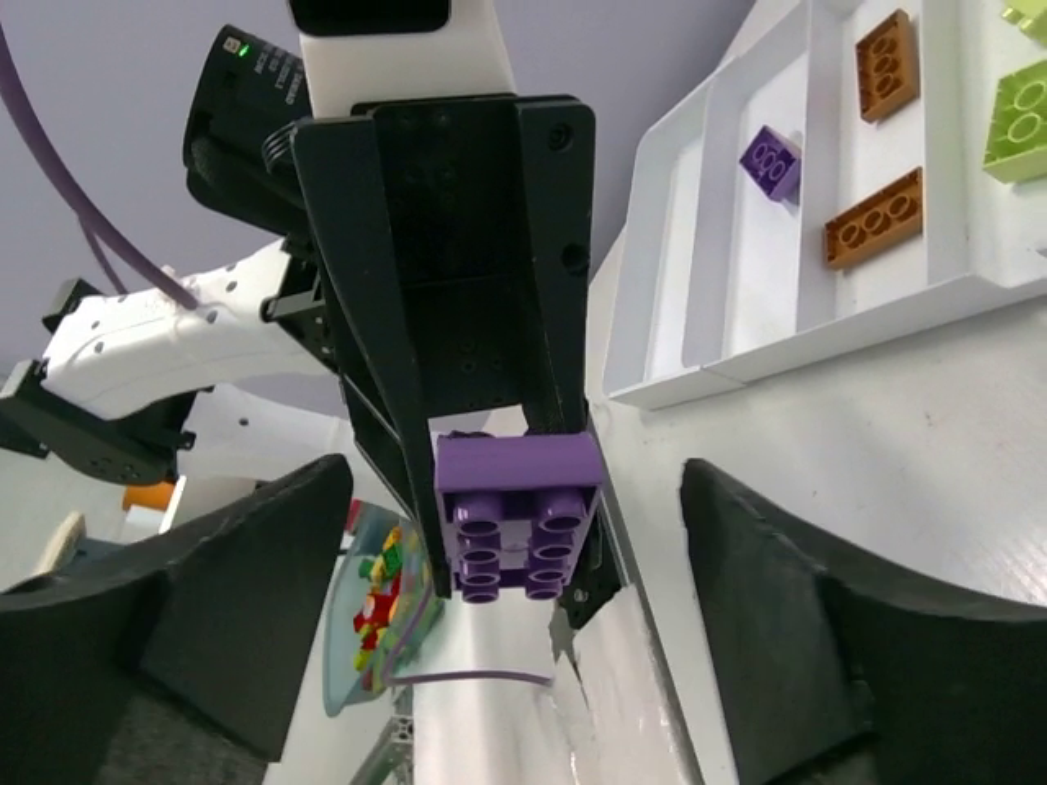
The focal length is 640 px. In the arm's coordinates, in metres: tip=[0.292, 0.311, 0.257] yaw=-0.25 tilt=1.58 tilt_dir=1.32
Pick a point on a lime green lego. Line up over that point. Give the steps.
Lime green lego: at (1023, 123)
Where the gripper would land: right of the image
Gap right in the image ≈ 0.092 m (measured parallel to the ground, though from here the point appears left of the landing spot)
Gap up in the image ≈ 0.198 m
Image right, in the arm's axes = (cos(yaw), sin(yaw)) = (cos(-0.25), sin(-0.25)) = (0.969, -0.247)
Image up, in the arm's axes = (-sin(yaw), cos(yaw)) = (0.247, 0.969)
Move = gap right × image right + gap up × image up = 0.092 × (0.969, -0.247) + 0.198 × (0.247, 0.969) = (0.138, 0.169) m
Goal = tip + move = (0.292, 0.311) + (0.138, 0.169) = (0.430, 0.480) m
Distance to move = √(0.138² + 0.169²) = 0.218 m
Lined up to begin with (within 0.02 m)? 0.218 ≥ 0.02, so no
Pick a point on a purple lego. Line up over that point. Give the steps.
Purple lego: at (516, 511)
Where the gripper would land: right of the image
Gap right in the image ≈ 0.013 m (measured parallel to the ground, though from here the point appears left of the landing spot)
Gap up in the image ≈ -0.018 m
Image right, in the arm's axes = (cos(yaw), sin(yaw)) = (cos(-0.25), sin(-0.25)) = (0.969, -0.247)
Image up, in the arm's axes = (-sin(yaw), cos(yaw)) = (0.247, 0.969)
Move = gap right × image right + gap up × image up = 0.013 × (0.969, -0.247) + (-0.018) × (0.247, 0.969) = (0.008, -0.021) m
Goal = tip + move = (0.292, 0.311) + (0.008, -0.021) = (0.300, 0.290) m
Distance to move = √(0.008² + (-0.021)²) = 0.022 m
Lined up to begin with (within 0.02 m)? 0.022 ≥ 0.02, so no
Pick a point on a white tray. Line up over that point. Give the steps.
White tray: at (687, 352)
Where the gripper would land: right of the image
Gap right in the image ≈ -0.133 m
Gap up in the image ≈ 0.239 m
Image right, in the arm's axes = (cos(yaw), sin(yaw)) = (cos(-0.25), sin(-0.25)) = (0.969, -0.247)
Image up, in the arm's axes = (-sin(yaw), cos(yaw)) = (0.247, 0.969)
Move = gap right × image right + gap up × image up = -0.133 × (0.969, -0.247) + 0.239 × (0.247, 0.969) = (-0.070, 0.264) m
Goal = tip + move = (0.292, 0.311) + (-0.070, 0.264) = (0.222, 0.575) m
Distance to move = √((-0.070)² + 0.264²) = 0.273 m
Lined up to begin with (within 0.02 m)? 0.273 ≥ 0.02, so no
